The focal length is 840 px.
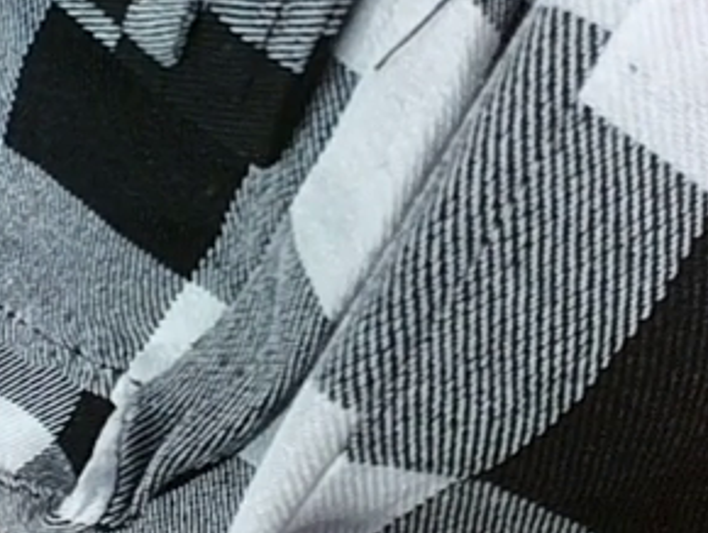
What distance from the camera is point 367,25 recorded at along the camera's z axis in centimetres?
9.4

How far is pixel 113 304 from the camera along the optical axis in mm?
119

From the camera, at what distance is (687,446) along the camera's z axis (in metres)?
0.088

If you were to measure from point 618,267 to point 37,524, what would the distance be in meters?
0.107

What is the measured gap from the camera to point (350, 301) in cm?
9.5

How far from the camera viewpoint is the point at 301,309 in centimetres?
10.0

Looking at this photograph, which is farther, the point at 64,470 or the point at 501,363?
the point at 64,470

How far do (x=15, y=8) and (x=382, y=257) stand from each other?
0.227ft

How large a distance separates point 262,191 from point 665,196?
0.053m

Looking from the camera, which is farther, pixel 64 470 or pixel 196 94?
pixel 64 470

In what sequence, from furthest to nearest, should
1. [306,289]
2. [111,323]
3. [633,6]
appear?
[111,323]
[306,289]
[633,6]

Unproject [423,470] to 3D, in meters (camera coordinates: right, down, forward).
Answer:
(0.008, 0.023, 0.091)

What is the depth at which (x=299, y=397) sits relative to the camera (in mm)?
93

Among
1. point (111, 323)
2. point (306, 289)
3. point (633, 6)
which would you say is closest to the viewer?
point (633, 6)

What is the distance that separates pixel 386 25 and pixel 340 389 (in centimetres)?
4.1

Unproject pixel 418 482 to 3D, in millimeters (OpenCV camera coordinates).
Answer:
(8, 24, 92)

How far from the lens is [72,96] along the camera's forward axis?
0.378ft

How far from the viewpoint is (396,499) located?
0.306 feet

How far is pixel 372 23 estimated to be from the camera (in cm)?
9.4

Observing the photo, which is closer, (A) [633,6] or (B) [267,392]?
(A) [633,6]

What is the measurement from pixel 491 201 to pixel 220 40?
40mm

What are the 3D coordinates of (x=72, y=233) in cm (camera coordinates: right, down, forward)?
(-4.3, -0.5, 12.2)
